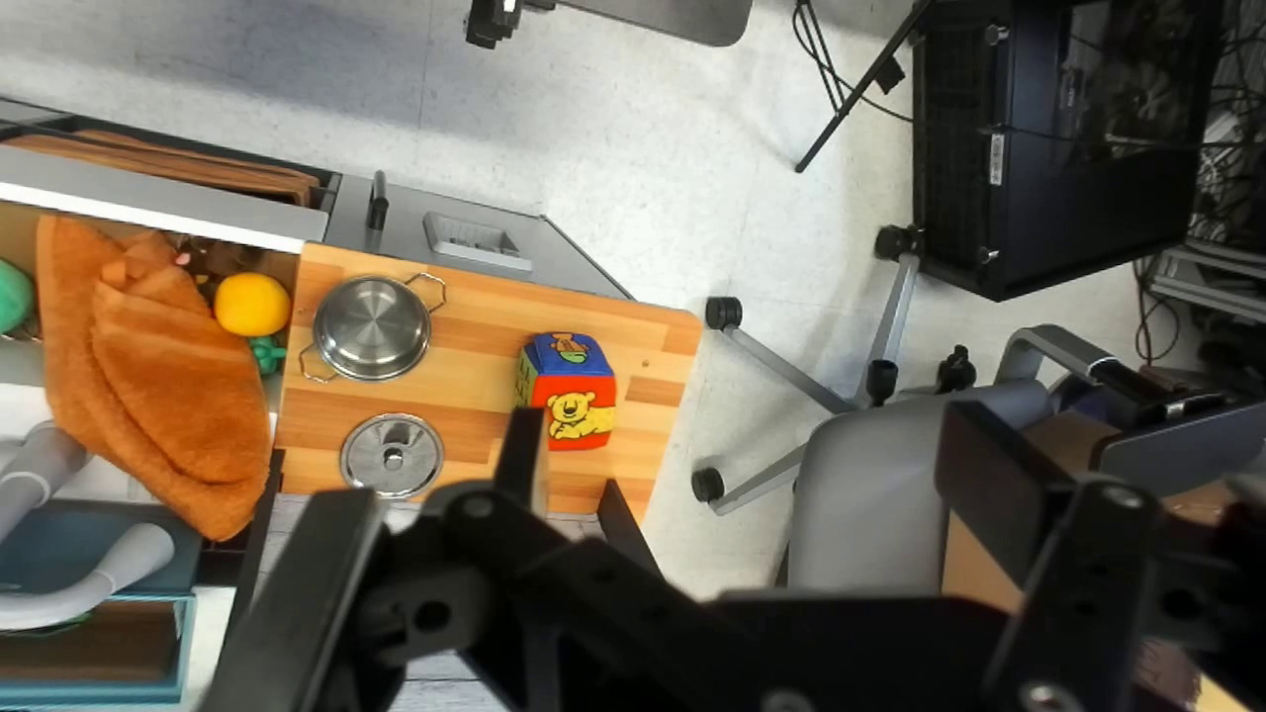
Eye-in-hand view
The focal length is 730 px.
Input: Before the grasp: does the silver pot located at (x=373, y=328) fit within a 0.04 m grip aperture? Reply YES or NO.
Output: NO
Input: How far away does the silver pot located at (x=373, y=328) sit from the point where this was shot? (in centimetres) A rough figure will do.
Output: 63 cm
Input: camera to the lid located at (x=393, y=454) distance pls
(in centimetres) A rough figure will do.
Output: 71 cm
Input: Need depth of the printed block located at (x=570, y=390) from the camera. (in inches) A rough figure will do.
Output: 25 in
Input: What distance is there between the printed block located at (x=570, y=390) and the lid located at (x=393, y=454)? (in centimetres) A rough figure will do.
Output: 21 cm
